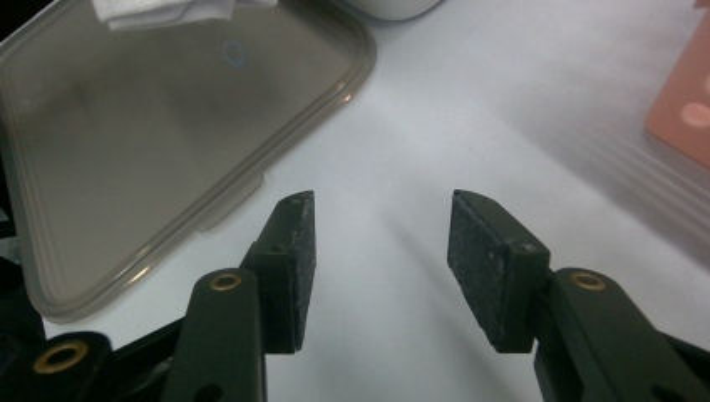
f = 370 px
Does the surface at <667, 215> sit beyond the 300 millimeters mark from the camera? (Y/N) Answer: N
Measure how far the surface at <143, 178> and the surface at <156, 29> are from each other. Use mm. Answer: 134
500 millimeters: is the surface at <143, 178> farther than that from the camera? (Y/N) Answer: N
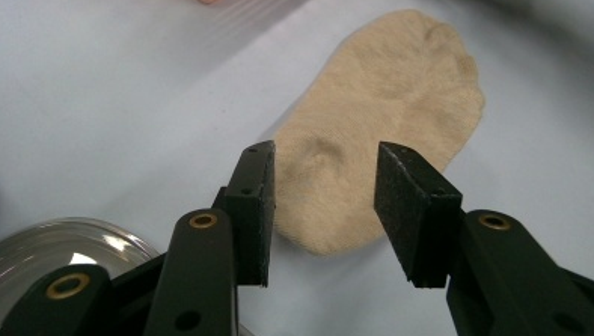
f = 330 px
Does the surface at <347, 195> sit beyond the 70 millimeters mark from the camera? (Y/N) Answer: Y
Measure how far the surface at <352, 225> and the surface at <329, 196> are from each other. Use mm. Answer: 16
70 millimeters: is the surface at <303, 282> farther than that from the camera? (Y/N) Answer: Y
